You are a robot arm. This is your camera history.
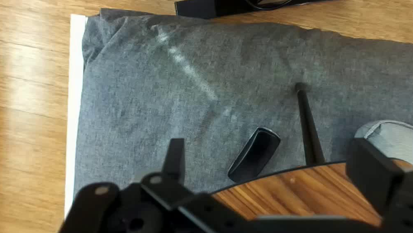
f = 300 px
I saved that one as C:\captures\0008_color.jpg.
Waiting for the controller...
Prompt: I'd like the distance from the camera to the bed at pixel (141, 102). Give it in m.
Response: 0.735

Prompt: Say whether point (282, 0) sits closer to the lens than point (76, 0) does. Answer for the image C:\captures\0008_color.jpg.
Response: yes

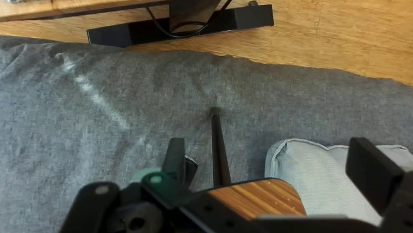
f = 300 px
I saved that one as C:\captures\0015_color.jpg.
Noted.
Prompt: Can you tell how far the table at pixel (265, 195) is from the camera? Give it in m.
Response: 0.233

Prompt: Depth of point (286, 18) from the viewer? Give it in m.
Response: 1.198

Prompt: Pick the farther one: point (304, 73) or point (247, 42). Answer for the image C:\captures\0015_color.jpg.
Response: point (247, 42)

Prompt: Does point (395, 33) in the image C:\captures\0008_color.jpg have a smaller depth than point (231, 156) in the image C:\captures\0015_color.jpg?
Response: no

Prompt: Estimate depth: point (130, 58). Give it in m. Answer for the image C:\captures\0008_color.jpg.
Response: 0.741

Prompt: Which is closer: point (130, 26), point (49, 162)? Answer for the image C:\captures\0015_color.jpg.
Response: point (49, 162)

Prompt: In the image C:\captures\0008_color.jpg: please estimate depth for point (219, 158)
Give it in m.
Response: 0.729

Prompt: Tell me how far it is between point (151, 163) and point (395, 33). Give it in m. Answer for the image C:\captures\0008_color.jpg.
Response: 0.992

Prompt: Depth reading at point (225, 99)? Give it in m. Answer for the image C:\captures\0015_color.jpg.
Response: 0.738

